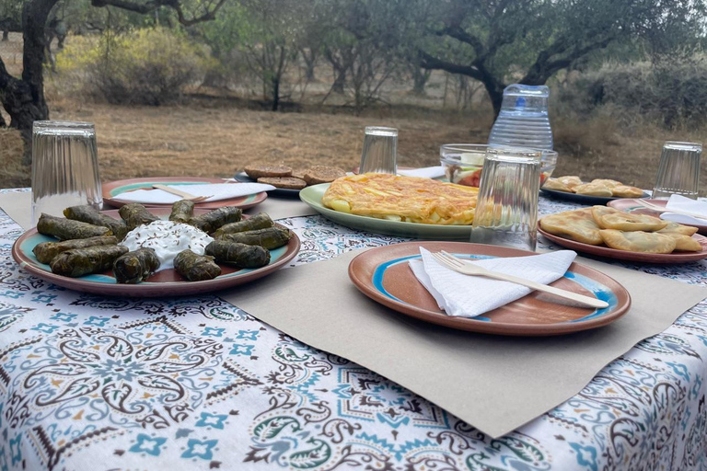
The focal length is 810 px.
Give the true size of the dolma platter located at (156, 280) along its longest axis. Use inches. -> Approximately 9.3 inches.
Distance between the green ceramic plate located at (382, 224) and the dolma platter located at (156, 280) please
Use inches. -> Approximately 13.0 inches.
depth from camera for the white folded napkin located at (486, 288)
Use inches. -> Approximately 27.8 inches.
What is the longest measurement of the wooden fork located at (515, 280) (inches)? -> Approximately 6.7 inches.
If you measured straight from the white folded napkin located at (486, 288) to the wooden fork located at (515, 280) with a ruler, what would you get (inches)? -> Approximately 1.2 inches.
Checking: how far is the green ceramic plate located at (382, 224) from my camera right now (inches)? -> Approximately 38.1 inches.
